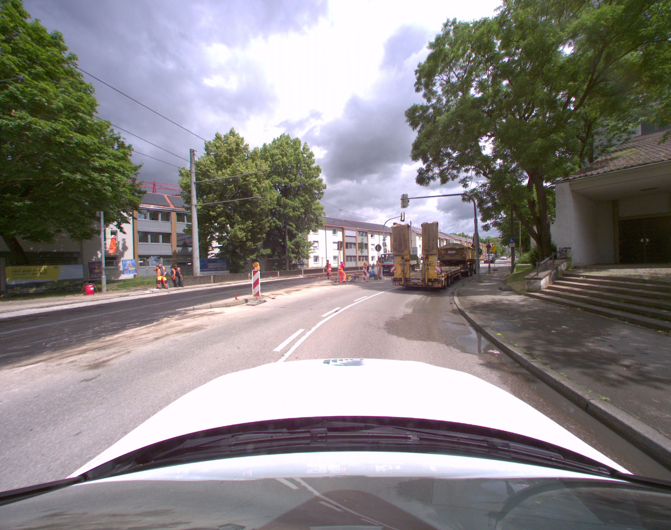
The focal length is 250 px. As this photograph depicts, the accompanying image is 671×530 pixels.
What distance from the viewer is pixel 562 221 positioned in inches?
465

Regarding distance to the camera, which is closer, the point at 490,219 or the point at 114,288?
the point at 490,219

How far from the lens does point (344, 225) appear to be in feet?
163

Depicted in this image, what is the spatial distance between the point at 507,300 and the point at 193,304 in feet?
36.9

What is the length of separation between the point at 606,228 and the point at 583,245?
12.0ft

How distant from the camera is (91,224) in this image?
13.3 meters

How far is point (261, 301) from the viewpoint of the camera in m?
9.74

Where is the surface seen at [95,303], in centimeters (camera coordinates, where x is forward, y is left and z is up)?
(1023, 999, -162)

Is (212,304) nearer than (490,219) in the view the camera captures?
Yes

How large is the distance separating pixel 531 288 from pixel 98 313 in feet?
49.2

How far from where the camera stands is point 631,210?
1370cm

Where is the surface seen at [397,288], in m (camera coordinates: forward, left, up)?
(13.93, -3.16, -1.39)

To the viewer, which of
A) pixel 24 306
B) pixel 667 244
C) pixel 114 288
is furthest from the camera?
pixel 114 288

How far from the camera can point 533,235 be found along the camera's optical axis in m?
17.2

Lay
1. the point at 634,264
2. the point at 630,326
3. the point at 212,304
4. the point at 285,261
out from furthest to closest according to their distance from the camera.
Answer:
1. the point at 285,261
2. the point at 634,264
3. the point at 212,304
4. the point at 630,326

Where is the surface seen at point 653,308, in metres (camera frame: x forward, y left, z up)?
(5.41, -6.76, -0.95)

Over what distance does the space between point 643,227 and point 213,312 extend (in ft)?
69.4

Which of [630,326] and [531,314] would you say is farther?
[531,314]

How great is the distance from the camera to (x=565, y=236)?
11.8 meters

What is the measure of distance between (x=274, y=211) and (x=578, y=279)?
92.5 ft

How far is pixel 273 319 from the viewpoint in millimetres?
6913

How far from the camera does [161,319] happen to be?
694cm

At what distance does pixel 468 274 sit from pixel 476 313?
17.1m
